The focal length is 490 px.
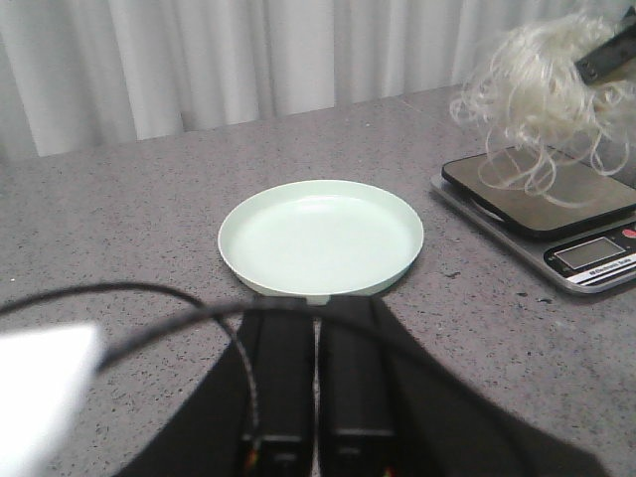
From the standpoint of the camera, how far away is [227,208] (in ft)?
1.706

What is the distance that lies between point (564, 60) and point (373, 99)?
1.496 ft

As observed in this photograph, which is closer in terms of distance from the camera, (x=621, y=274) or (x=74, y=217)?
(x=621, y=274)

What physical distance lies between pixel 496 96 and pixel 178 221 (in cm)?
32.2

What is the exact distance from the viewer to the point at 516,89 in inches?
14.89

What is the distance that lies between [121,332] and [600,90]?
0.399 m

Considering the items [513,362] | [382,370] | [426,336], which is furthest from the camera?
[426,336]

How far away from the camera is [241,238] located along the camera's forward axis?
0.458m

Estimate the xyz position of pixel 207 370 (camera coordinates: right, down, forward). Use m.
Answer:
(-0.076, 0.105, 0.335)

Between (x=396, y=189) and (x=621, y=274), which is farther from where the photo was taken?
(x=396, y=189)

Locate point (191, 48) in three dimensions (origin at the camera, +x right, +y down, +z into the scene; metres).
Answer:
(-0.181, -0.239, 0.695)

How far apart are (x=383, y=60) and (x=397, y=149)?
0.233 m

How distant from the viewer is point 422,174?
0.567m

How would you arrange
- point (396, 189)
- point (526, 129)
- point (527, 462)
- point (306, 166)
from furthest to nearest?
1. point (306, 166)
2. point (396, 189)
3. point (526, 129)
4. point (527, 462)

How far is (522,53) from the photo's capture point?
1.232ft

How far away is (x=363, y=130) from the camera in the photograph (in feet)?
2.272

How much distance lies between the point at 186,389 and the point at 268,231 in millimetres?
183

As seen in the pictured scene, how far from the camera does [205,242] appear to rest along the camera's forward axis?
0.465 meters

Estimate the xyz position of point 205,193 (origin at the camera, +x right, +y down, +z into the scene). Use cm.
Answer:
(-12.8, -2.6, 55.0)

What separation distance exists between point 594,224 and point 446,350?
0.184 meters

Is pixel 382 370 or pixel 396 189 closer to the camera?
pixel 382 370

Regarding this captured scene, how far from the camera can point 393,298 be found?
0.387 metres

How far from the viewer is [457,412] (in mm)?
71
